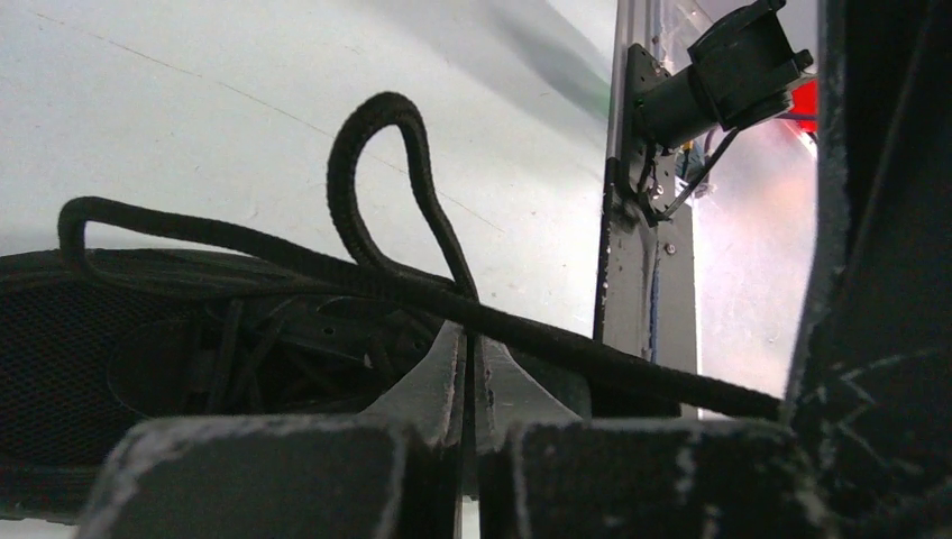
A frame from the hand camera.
left or right to line up w/ the shoe at (120, 356)?
1. left
2. right
Answer:
1
How far back from the lens is the shoe at (120, 356)?
1. 22.5 cm
2. 13.7 cm
3. 36.9 cm
4. 8.3 cm
Answer:
2
